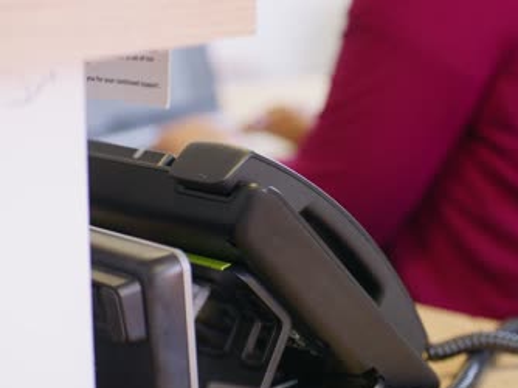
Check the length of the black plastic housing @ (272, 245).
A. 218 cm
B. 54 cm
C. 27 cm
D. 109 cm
C. 27 cm
